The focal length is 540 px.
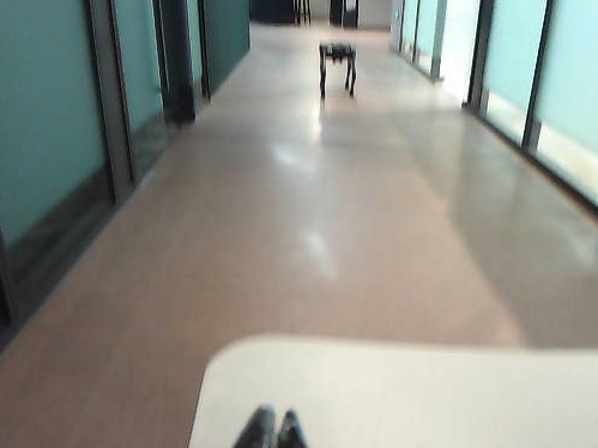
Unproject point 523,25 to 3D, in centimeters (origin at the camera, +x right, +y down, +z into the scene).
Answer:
(158.2, -140.2, 375.5)

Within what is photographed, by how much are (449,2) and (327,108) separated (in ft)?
6.312

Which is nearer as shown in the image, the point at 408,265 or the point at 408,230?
the point at 408,265

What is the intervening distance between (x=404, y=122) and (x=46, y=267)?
3.101 meters

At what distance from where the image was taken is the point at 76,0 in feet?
7.393

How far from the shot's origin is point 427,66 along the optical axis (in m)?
6.255

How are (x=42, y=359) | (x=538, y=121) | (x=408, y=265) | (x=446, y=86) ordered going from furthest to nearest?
1. (x=446, y=86)
2. (x=538, y=121)
3. (x=408, y=265)
4. (x=42, y=359)

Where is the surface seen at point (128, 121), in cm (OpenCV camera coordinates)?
(-88.0, -53.3, 287.6)

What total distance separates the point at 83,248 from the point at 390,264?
1.282m

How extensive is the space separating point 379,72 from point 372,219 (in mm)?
4044

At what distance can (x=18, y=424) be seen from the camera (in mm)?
1452

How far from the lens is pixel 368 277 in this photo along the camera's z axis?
2.137 meters

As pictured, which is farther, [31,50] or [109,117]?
[109,117]

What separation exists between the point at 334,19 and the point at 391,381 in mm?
7653

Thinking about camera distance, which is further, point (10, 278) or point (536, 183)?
point (536, 183)

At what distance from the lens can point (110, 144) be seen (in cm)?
264.7

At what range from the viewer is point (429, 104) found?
5009 mm

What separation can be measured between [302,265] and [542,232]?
3.825 ft

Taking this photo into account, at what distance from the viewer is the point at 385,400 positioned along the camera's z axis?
1.245 ft

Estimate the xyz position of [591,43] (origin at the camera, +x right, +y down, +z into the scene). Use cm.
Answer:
(155.1, -95.8, 280.7)

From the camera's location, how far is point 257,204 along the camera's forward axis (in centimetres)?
281.8

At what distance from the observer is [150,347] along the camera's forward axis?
173.5 centimetres

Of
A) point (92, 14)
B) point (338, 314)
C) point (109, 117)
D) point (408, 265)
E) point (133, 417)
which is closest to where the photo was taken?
point (133, 417)
